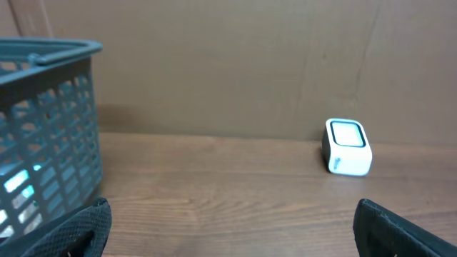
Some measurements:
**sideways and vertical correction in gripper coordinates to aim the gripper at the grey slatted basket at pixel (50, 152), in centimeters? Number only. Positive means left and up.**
(+22.4, -8.0)

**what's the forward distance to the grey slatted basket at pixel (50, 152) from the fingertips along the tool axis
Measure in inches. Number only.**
6.8

